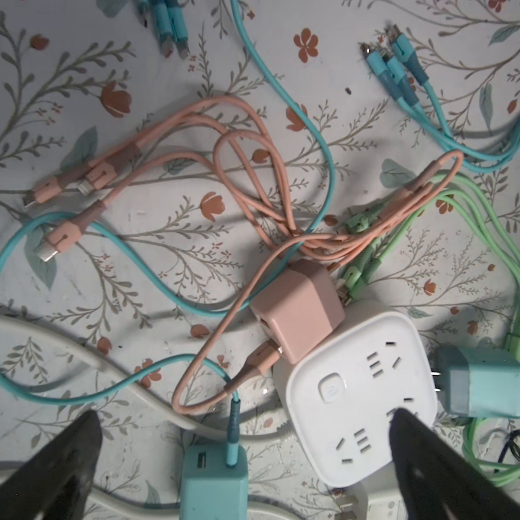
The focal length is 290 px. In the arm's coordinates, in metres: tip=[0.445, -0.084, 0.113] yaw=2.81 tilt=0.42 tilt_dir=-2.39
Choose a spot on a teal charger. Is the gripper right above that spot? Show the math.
Teal charger: at (213, 484)
Spot straight below the gripper: (215, 342)
Offset right in the image ≈ -0.002 m
Offset up in the image ≈ -0.080 m
Image right, in the arm's axes = (cos(yaw), sin(yaw)) = (cos(2.81), sin(2.81)) = (-0.946, 0.326)
Image up, in the arm's axes = (-sin(yaw), cos(yaw)) = (-0.326, -0.946)
Move = offset right × image right + offset up × image up = -0.002 × (-0.946, 0.326) + (-0.080) × (-0.326, -0.946) = (0.028, 0.075) m
Target = tip + move = (0.445, -0.084) + (0.028, 0.075) = (0.473, -0.009) m
Distance to move = √(0.028² + 0.075²) = 0.080 m
Lined up (within 0.02 m)? 0.080 ≥ 0.02, so no
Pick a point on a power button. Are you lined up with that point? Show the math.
Power button: at (332, 385)
Spot straight below the gripper: (215, 342)
Offset right in the image ≈ 0.070 m
Offset up in the image ≈ -0.029 m
Image right, in the arm's axes = (cos(yaw), sin(yaw)) = (cos(2.81), sin(2.81)) = (-0.946, 0.326)
Image up, in the arm's axes = (-sin(yaw), cos(yaw)) = (-0.326, -0.946)
Move = offset right × image right + offset up × image up = 0.070 × (-0.946, 0.326) + (-0.029) × (-0.326, -0.946) = (-0.057, 0.050) m
Target = tip + move = (0.445, -0.084) + (-0.057, 0.050) = (0.388, -0.034) m
Distance to move = √((-0.057)² + 0.050²) = 0.076 m
Lined up (within 0.02 m)? 0.076 ≥ 0.02, so no
